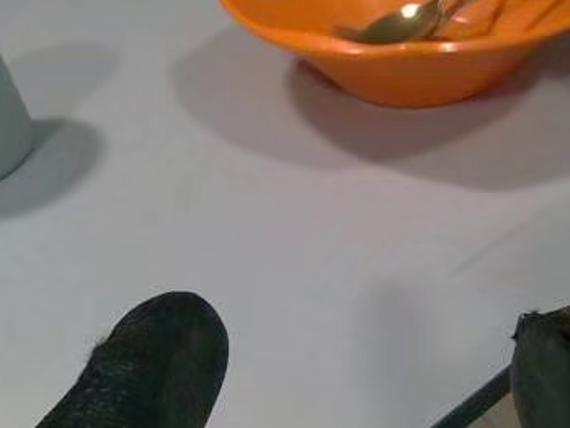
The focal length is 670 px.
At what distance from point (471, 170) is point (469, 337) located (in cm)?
8.9

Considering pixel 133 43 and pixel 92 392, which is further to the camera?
pixel 133 43

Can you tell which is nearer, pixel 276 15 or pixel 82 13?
pixel 276 15

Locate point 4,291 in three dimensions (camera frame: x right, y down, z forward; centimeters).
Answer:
(-11.4, 3.2, 27.4)

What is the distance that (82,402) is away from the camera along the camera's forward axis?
6.8 centimetres

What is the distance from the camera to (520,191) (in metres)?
0.268

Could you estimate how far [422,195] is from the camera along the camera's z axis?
0.277m

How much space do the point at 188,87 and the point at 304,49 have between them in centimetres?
12.2

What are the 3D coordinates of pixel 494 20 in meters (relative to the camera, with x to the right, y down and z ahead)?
(0.108, -0.099, 0.349)

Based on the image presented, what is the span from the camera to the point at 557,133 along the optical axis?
292 millimetres

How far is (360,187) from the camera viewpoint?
288 mm

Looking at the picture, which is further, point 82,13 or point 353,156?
point 82,13

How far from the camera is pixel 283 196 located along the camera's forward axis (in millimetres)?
290

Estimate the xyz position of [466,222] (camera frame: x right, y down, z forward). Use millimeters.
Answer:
(71, 4, 261)

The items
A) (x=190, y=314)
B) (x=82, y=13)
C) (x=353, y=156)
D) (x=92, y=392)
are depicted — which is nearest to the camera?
(x=92, y=392)

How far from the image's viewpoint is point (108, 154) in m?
0.338

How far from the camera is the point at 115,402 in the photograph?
68mm

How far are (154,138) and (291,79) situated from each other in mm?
79

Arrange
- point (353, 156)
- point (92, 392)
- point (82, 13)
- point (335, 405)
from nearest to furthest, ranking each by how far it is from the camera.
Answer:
point (92, 392) → point (335, 405) → point (353, 156) → point (82, 13)

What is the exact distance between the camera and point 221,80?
1.225 feet

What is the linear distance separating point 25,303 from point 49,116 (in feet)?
0.468

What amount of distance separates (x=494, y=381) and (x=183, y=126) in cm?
20.7

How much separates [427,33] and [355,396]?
21.6 cm
